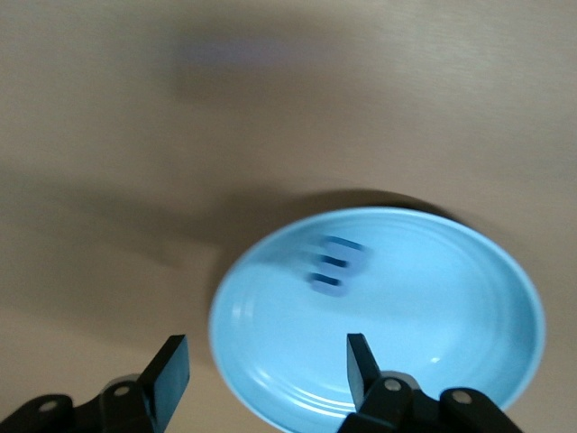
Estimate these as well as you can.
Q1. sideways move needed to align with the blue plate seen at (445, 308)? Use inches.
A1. The sideways correction needed to align the end effector with the blue plate is 4.3 inches right.

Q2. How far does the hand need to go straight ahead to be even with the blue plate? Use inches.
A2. In the pointing direction, the distance still to close between the jaws and the blue plate is 2.2 inches.

